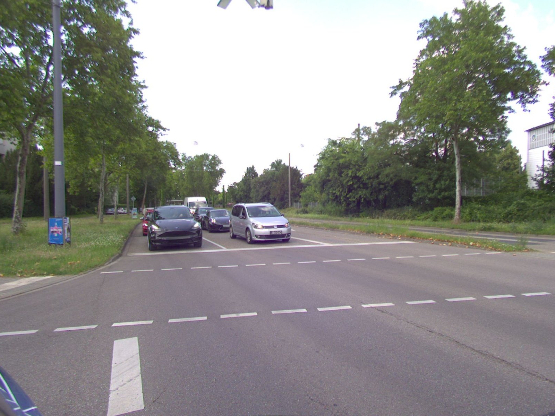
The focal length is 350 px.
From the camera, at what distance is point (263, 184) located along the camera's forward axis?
261 feet

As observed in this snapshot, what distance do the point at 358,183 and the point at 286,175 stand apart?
113 feet

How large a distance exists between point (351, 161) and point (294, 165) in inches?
1447

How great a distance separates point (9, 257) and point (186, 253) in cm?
491

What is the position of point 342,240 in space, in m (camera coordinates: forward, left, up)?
(14.81, -2.78, -1.33)

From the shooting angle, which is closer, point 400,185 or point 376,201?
point 400,185

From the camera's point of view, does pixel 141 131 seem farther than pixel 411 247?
Yes

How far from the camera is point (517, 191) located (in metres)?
29.5

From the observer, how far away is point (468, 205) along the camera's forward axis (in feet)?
99.8

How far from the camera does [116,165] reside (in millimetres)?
36276

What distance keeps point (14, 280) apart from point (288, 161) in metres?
60.5

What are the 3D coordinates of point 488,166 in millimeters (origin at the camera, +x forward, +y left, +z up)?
(29750, -18170, 3468)

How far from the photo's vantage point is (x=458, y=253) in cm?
1003

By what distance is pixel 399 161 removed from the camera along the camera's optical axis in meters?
33.8

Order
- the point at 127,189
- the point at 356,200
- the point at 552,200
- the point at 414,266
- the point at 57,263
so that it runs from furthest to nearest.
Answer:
the point at 127,189, the point at 356,200, the point at 552,200, the point at 57,263, the point at 414,266

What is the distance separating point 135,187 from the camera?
6594 centimetres

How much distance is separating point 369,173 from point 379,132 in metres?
4.67

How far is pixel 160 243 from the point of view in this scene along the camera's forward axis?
476 inches

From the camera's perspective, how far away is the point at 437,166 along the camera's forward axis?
2845cm

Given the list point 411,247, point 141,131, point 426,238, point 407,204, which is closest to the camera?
point 411,247

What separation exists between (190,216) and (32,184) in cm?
4259

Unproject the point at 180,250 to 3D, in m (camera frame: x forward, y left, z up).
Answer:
(12.48, 3.48, -1.50)

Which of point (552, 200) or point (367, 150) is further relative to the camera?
point (367, 150)
